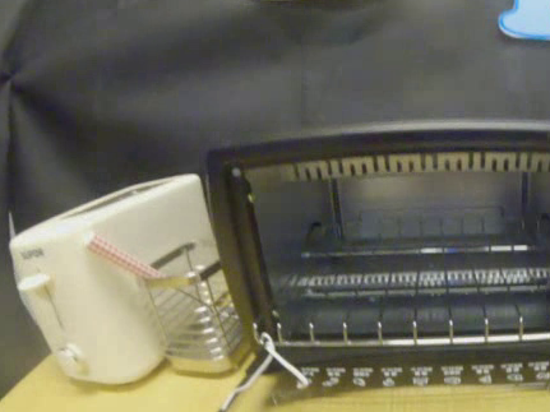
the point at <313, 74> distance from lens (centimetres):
57.5
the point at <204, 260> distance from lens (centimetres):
42.9
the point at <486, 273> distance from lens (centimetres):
34.0
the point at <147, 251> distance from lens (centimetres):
38.1
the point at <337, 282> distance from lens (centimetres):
38.3
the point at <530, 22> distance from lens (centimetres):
46.1
